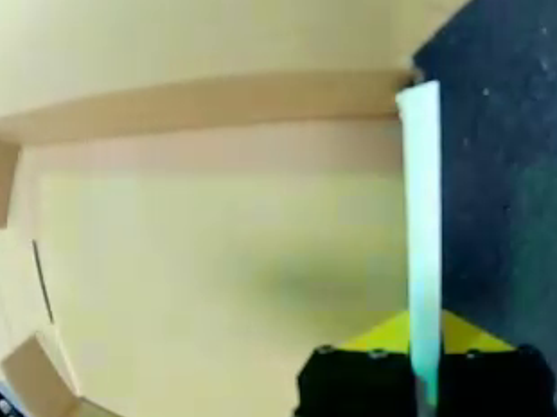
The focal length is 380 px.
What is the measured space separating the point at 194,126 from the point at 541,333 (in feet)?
0.416

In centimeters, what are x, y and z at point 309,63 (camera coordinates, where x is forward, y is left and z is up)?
(10.2, -0.7, 4.1)

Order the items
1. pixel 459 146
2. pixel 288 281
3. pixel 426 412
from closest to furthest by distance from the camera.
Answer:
1. pixel 426 412
2. pixel 459 146
3. pixel 288 281

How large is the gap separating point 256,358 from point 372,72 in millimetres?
101

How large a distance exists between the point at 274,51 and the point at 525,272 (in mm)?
99

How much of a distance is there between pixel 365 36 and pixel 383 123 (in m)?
0.025

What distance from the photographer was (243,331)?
12.7 cm

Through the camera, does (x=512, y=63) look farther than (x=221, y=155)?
No

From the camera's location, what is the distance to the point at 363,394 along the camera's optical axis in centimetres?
6.5

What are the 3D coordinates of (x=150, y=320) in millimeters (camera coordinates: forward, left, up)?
(145, 56, -45)

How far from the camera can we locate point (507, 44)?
8.0 centimetres

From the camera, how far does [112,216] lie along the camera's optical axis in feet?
0.465

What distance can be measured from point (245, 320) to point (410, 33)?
104 mm

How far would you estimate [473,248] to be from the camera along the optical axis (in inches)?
3.69

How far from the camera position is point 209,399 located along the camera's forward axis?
14.3 centimetres

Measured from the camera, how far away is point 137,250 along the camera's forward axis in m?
0.139

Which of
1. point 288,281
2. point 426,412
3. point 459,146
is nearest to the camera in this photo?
point 426,412

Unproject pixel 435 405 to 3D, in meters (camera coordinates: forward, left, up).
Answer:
(0.068, -0.029, -0.043)

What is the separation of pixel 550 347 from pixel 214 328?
0.114 metres

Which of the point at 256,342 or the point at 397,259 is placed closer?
the point at 397,259

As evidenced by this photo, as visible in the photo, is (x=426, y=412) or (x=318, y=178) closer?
(x=426, y=412)

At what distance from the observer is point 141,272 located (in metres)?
0.141

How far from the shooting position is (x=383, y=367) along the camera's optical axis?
0.070m
